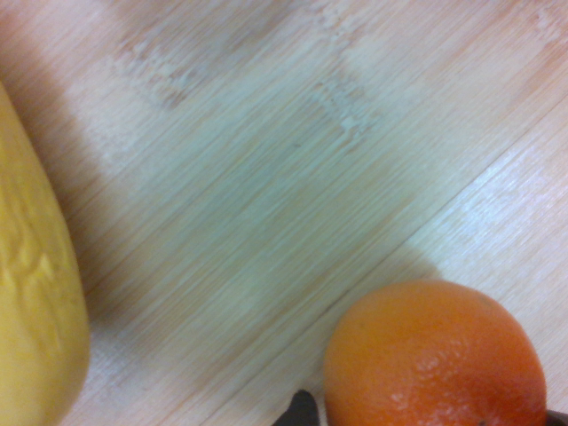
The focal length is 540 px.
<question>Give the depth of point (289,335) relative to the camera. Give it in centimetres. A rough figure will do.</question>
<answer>around 16 centimetres</answer>
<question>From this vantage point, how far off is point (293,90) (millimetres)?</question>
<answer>around 153 millimetres</answer>
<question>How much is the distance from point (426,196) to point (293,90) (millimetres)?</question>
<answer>around 52 millimetres</answer>
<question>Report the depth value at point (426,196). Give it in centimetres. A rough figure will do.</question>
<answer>around 16 centimetres</answer>
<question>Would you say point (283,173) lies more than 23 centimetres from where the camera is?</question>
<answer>nope</answer>
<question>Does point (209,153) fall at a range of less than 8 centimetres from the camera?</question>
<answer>nope</answer>
